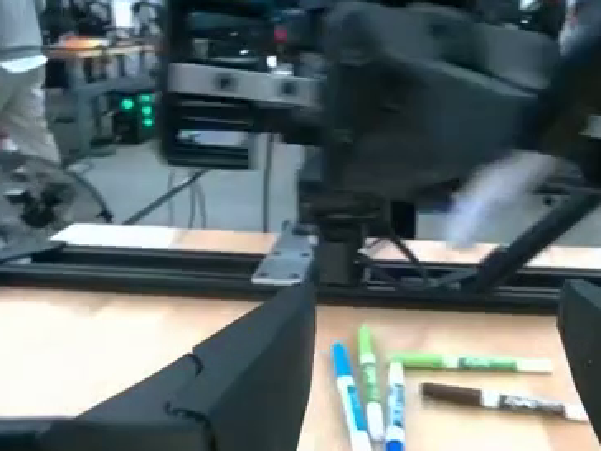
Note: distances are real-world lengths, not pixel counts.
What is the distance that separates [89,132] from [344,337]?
4334 millimetres

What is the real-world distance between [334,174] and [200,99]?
0.056 m

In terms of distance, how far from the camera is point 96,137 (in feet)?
14.676

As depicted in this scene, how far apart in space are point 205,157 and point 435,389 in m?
0.279

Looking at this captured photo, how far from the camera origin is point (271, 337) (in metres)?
0.082

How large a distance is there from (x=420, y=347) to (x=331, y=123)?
337mm

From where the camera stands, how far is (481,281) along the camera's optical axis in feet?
1.679

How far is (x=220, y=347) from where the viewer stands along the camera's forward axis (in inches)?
3.15

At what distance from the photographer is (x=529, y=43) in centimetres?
17.4

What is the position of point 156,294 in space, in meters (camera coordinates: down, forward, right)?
(0.070, 0.579, -0.145)

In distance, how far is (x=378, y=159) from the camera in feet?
0.535

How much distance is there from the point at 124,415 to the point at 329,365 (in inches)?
15.72

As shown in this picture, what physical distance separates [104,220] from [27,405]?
215.8cm

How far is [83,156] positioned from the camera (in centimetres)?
437.8

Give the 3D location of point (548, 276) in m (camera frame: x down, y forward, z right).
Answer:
(0.055, 0.533, 0.261)

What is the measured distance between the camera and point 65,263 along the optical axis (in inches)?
25.43

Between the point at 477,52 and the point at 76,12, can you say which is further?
the point at 76,12

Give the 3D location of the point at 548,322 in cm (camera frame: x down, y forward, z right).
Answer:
(9.4, 48.3, 23.7)

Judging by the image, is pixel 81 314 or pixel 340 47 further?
pixel 81 314

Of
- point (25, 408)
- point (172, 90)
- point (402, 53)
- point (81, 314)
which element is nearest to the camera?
point (402, 53)

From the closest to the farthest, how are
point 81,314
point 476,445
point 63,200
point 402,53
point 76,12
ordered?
point 402,53 → point 476,445 → point 81,314 → point 63,200 → point 76,12

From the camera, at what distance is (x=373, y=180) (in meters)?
0.165

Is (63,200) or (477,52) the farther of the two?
(63,200)
